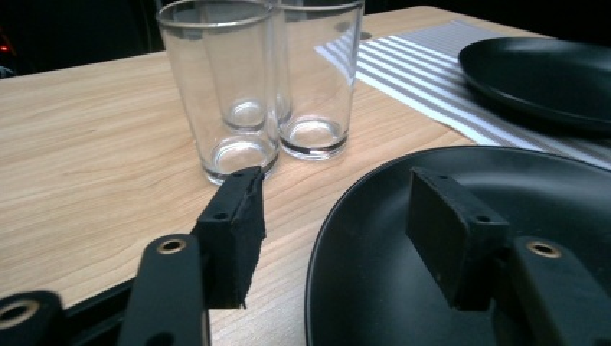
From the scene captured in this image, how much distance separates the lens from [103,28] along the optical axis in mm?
1358

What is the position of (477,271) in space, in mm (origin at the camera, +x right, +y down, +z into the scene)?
(39, 22, 71)

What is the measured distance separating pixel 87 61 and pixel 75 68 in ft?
4.564

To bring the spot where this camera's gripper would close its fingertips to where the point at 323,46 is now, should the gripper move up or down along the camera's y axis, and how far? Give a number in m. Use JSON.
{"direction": "up", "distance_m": 0.085}

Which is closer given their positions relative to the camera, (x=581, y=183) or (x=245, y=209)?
(x=245, y=209)

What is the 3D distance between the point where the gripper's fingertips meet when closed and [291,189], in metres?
0.109

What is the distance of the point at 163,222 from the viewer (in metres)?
0.197

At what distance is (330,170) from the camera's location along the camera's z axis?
0.236 meters

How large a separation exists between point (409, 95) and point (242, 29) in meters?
0.223

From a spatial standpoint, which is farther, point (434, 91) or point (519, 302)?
point (434, 91)

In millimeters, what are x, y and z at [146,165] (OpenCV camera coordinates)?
(-124, -7, 241)

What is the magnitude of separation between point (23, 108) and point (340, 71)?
32.0 cm

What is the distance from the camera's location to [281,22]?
180 mm

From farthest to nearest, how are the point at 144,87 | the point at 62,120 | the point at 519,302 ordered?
the point at 144,87 > the point at 62,120 > the point at 519,302

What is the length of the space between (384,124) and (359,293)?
7.14 inches

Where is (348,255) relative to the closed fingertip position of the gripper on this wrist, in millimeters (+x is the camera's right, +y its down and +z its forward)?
(10, 31, 35)

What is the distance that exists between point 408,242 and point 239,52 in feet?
0.440

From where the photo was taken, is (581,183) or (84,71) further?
(84,71)

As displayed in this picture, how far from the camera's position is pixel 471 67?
34.1 cm

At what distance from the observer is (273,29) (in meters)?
0.174

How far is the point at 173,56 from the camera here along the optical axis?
0.553 ft

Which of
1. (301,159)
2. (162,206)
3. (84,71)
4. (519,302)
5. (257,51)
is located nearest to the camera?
(519,302)

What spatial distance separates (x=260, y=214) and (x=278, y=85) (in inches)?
5.07

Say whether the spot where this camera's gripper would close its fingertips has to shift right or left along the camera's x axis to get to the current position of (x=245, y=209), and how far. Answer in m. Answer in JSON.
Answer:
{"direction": "left", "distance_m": 0.025}

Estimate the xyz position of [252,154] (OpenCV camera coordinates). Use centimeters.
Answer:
(-3.6, -1.3, 20.9)

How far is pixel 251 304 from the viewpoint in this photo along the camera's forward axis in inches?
6.17

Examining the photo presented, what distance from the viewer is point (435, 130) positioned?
10.98 inches
